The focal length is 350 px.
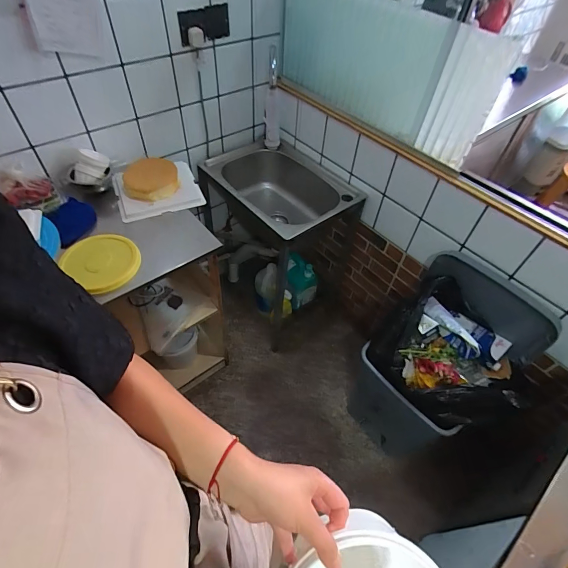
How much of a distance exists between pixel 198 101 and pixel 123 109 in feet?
0.819

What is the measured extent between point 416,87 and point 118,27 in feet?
3.202

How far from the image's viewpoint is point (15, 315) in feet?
0.671

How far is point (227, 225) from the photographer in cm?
161.7

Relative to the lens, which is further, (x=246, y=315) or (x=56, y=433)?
(x=246, y=315)

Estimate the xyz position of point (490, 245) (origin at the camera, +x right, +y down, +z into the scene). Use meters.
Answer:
(0.573, -0.106, 0.964)

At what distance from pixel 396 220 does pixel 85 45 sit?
39.79 inches

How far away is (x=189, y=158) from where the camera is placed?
1301 mm

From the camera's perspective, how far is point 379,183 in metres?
1.174

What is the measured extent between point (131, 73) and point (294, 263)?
892 millimetres

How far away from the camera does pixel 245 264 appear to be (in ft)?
5.698

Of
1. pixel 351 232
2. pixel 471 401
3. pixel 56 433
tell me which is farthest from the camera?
pixel 351 232

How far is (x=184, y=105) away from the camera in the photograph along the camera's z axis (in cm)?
115.3

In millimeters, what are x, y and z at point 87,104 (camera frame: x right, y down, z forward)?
(-542, -497, 961)

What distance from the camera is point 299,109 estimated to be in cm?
126.1

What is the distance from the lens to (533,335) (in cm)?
104.6

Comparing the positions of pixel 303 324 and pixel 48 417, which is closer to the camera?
pixel 48 417

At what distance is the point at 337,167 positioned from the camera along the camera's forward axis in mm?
1276

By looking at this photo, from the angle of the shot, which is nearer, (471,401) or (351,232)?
(471,401)

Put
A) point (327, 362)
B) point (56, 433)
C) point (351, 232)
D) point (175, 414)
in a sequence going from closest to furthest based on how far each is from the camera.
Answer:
point (56, 433)
point (175, 414)
point (351, 232)
point (327, 362)

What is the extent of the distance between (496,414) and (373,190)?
77.0 centimetres

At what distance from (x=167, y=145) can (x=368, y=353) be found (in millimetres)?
1001

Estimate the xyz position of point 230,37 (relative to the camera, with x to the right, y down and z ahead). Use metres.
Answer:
(-0.175, -0.811, 1.147)
